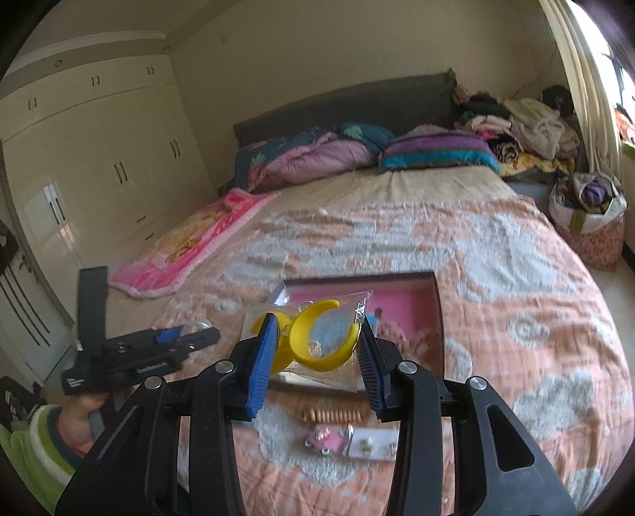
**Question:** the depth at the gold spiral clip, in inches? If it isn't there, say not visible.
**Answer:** 10.1 in

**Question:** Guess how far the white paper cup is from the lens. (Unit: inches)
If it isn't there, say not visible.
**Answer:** not visible

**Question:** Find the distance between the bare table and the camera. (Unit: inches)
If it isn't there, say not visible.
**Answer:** not visible

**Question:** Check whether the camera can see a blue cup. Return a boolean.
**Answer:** False

